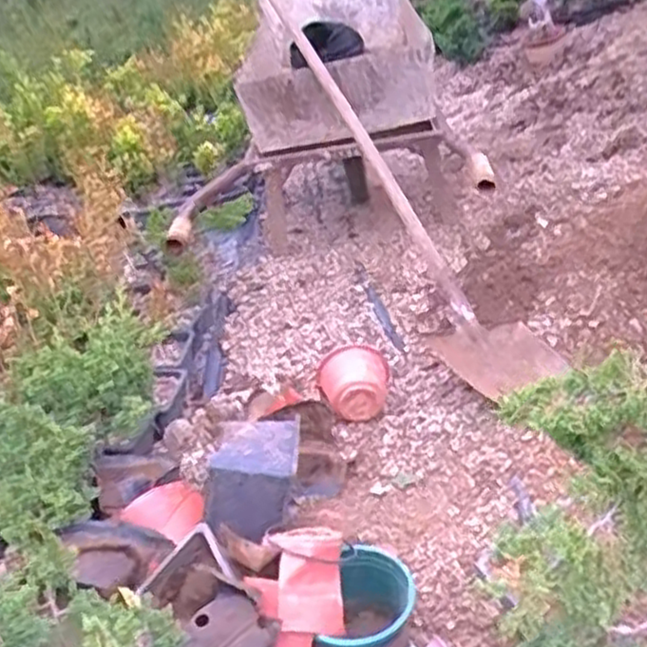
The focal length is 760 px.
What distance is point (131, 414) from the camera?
1159 mm

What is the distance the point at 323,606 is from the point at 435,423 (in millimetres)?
559

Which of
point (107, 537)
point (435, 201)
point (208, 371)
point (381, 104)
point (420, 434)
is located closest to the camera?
point (107, 537)

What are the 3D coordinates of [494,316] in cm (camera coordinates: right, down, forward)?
(35.9, -1.4, 160.0)

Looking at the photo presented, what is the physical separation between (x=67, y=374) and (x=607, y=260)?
1.161m

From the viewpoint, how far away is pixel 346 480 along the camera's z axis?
4.209 feet

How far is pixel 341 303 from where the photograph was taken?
6.387 ft

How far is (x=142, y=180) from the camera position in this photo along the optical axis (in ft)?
8.495

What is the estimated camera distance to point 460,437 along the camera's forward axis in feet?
4.390

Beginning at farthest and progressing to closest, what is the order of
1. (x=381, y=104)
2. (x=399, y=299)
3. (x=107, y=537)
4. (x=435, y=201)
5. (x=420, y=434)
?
(x=435, y=201)
(x=381, y=104)
(x=399, y=299)
(x=420, y=434)
(x=107, y=537)

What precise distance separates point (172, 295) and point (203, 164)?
133.7 centimetres

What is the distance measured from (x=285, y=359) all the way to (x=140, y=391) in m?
0.531

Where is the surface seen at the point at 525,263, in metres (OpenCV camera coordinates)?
(0.492, -0.145, 1.850)

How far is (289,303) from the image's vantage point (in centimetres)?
196.7

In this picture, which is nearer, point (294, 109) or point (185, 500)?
point (185, 500)

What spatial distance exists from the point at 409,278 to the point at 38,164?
1373 millimetres

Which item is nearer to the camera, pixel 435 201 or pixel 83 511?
pixel 83 511

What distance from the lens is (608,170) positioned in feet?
7.151

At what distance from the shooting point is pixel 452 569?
1.059 meters

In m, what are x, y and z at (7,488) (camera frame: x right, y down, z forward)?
(-0.431, 0.225, 1.043)

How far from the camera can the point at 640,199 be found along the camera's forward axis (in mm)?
1876

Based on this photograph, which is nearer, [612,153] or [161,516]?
[161,516]

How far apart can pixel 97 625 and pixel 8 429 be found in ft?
2.044
